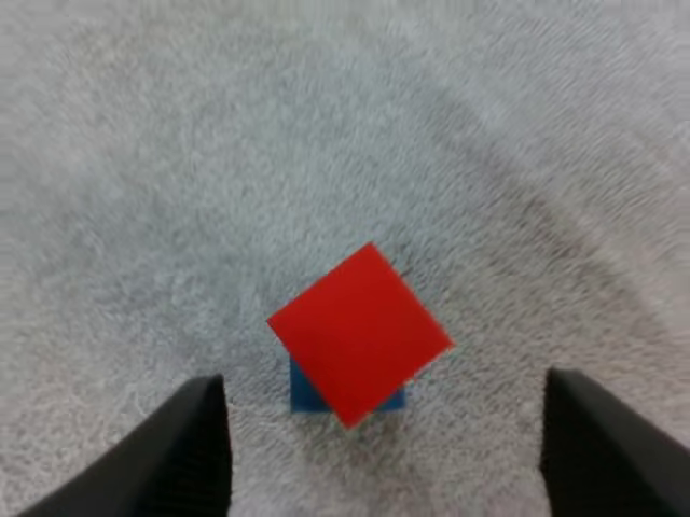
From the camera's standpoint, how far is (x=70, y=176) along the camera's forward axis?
28.3cm

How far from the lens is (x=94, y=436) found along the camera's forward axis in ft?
0.863

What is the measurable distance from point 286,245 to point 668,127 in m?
0.181

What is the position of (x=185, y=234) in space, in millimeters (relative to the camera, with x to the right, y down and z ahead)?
(-71, -15, 279)

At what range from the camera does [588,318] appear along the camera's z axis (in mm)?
280

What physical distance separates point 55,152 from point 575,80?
233mm

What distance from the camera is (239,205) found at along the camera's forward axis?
0.928 ft

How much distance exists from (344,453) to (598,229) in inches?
5.72

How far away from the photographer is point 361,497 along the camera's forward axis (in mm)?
261

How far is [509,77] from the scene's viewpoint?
30.1cm

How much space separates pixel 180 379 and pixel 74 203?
0.088 metres

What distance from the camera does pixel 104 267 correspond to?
276 mm

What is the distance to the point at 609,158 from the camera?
29.5 cm

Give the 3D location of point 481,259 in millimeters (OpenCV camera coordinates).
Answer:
(55, -4, 283)
